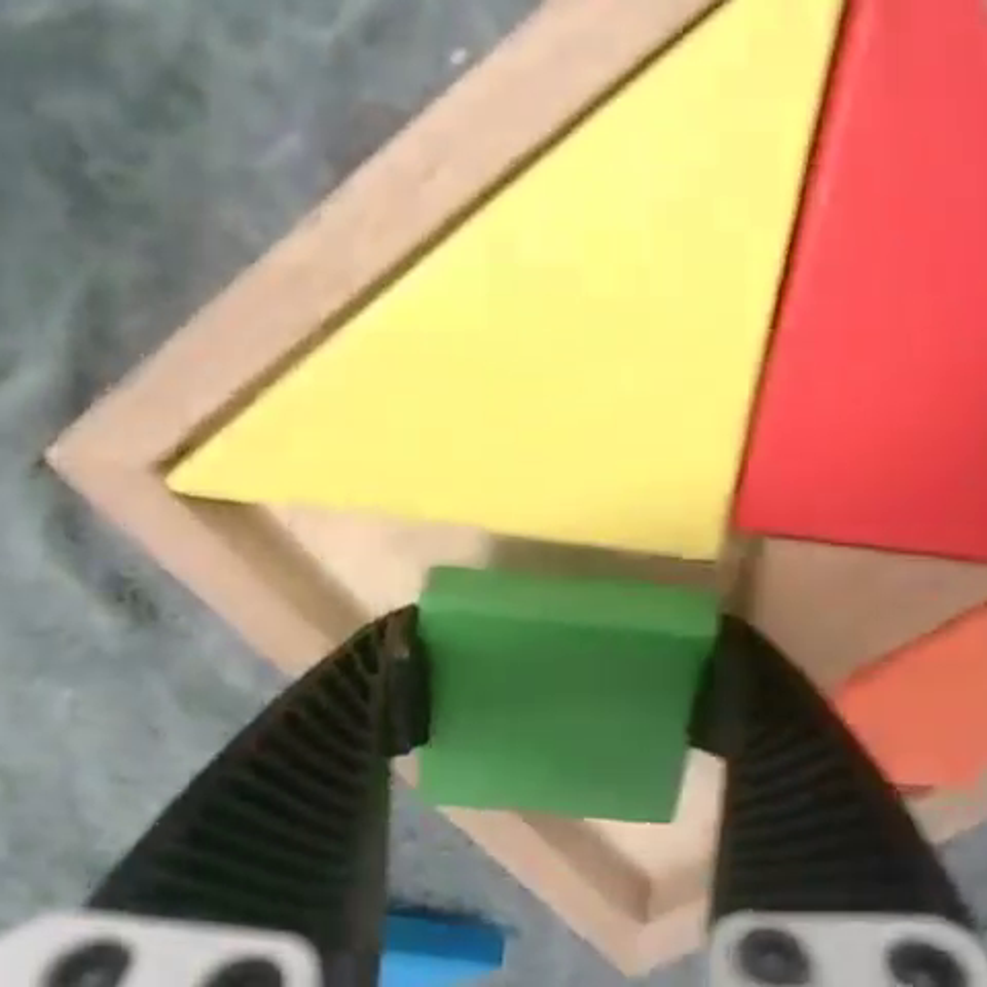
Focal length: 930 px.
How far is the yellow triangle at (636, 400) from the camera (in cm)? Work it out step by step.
Physical size ≈ 4.9 cm
Edges: (476, 210), (729, 509)
Size in pixels = √((729 − 476)² + (509 − 210)²) = 392 px
Depth = focal length × physical size / size in pixels = 930 × 4.9 / 392 = 11.6 cm
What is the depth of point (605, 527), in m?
0.122
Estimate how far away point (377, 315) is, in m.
0.108
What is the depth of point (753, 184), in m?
0.102
